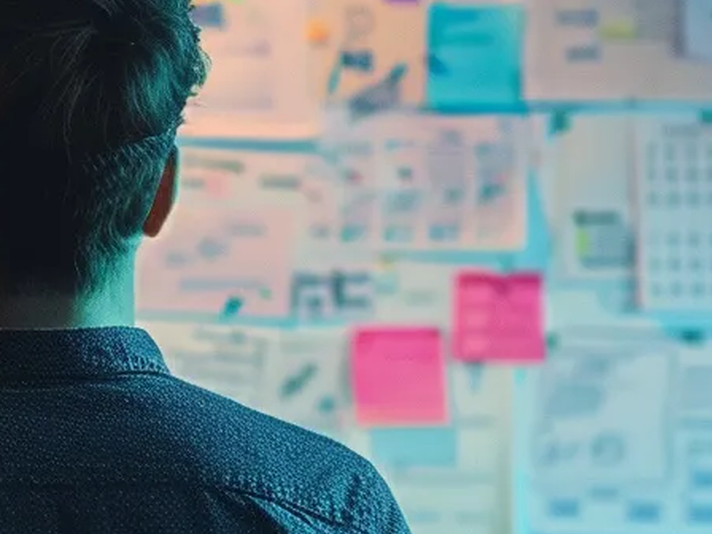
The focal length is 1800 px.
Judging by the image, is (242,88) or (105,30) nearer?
(105,30)

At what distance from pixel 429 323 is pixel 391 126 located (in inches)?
11.2

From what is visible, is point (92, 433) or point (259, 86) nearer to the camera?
point (92, 433)

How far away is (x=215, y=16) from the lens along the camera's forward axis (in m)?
2.55

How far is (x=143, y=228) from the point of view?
1009 mm

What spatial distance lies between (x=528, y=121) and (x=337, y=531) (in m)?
1.70

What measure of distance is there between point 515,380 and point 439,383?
11cm

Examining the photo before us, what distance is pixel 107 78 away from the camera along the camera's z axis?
0.94m

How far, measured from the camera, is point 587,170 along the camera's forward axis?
104 inches

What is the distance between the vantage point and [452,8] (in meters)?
2.62

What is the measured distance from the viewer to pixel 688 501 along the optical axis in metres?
2.66

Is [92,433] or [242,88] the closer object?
[92,433]

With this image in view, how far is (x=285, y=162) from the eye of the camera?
257 cm

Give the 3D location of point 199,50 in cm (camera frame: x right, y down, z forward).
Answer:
(-9, -12, 100)

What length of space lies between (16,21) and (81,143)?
0.24 feet

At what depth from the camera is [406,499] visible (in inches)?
102

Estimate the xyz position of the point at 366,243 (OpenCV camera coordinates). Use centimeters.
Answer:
(1, -3, 259)

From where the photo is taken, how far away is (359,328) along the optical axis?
2.59 metres

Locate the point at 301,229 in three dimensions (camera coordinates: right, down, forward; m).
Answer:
(-0.08, -0.05, 2.58)

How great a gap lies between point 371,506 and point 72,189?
0.24 m

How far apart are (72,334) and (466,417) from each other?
5.51 feet
